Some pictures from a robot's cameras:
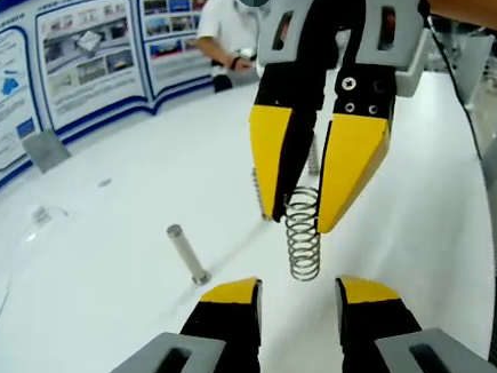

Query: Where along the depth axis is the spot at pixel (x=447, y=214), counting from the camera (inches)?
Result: Roughly 7.2 inches.
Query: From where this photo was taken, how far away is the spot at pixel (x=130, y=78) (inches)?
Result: Roughly 75.2 inches from the viewpoint.
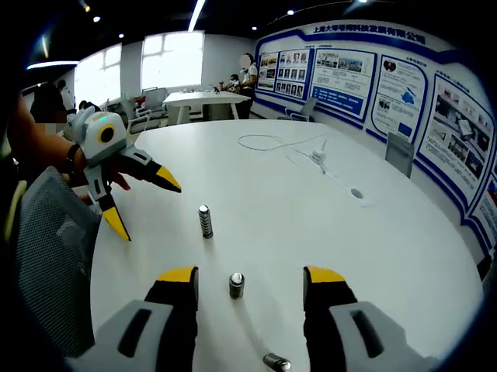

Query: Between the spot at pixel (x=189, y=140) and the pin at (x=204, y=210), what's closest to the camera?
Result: I'd say the pin at (x=204, y=210).
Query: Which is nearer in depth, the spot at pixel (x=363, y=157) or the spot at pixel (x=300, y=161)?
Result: The spot at pixel (x=300, y=161) is the nearer one.
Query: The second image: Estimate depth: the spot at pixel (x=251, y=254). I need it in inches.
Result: Looks like 8.8 inches.
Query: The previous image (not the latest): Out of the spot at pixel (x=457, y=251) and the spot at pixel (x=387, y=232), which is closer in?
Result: The spot at pixel (x=457, y=251) is closer.
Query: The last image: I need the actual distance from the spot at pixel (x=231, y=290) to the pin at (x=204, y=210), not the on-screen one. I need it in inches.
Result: About 4.1 inches apart.
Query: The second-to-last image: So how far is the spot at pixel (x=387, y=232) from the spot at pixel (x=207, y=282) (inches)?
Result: ~6.6 inches
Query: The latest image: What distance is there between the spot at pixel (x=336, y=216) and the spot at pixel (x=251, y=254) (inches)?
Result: approx 7.7 inches
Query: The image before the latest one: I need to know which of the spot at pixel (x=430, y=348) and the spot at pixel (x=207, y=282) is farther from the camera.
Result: I think the spot at pixel (x=207, y=282).
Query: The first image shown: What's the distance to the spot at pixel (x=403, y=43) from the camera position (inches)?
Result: 2.6 inches.
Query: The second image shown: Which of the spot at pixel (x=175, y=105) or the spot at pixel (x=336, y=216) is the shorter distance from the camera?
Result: The spot at pixel (x=336, y=216) is the nearer one.
